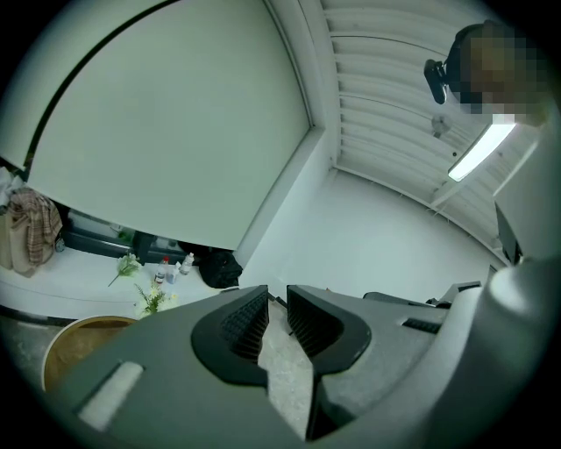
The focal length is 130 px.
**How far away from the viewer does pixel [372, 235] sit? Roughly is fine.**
195 centimeters

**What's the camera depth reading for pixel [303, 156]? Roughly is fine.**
153 centimeters

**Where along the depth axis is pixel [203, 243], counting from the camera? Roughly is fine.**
106 centimeters

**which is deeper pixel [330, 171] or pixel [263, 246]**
Pixel [330, 171]

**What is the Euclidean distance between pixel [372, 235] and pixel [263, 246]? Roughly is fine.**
181 centimeters

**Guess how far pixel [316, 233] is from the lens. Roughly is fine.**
226 centimeters

